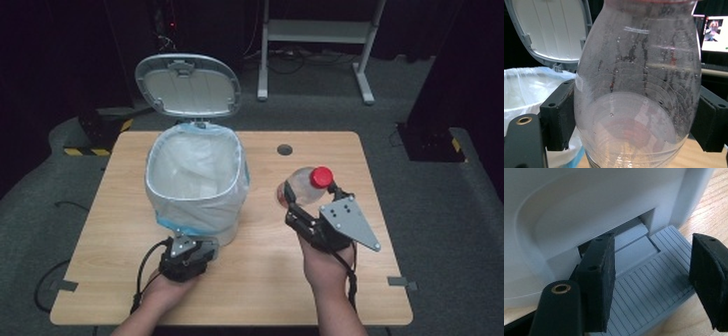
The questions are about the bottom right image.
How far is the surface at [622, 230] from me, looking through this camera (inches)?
4.3 inches
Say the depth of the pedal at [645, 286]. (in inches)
3.7 inches
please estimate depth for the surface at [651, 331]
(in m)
0.105 meters
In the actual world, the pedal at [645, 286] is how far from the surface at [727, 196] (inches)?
4.0 inches
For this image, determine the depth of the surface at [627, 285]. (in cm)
9.6 centimeters
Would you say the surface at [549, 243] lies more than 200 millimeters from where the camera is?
no
